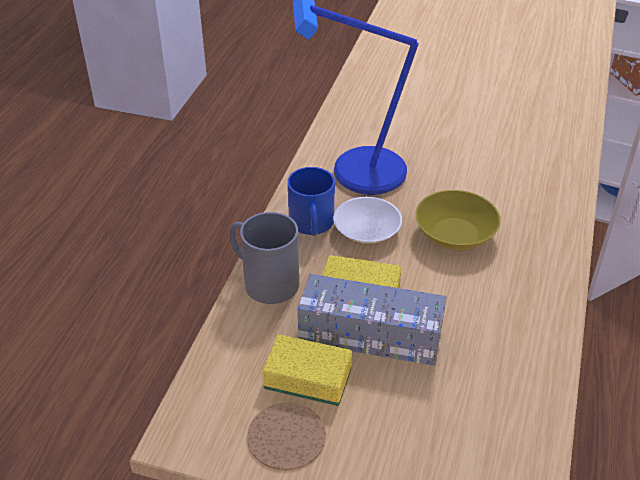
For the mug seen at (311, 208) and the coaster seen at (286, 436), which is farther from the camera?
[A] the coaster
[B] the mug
B
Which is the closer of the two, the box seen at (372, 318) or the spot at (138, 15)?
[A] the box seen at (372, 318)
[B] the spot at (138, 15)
A
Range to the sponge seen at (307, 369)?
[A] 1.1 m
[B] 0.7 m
A
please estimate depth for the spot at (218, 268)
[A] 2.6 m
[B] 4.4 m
A
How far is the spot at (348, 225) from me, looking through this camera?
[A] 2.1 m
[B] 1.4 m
B
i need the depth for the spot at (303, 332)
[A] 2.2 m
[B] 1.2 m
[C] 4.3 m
B
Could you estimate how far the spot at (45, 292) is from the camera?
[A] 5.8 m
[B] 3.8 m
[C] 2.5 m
C
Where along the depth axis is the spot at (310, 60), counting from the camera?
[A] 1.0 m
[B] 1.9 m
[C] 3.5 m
C
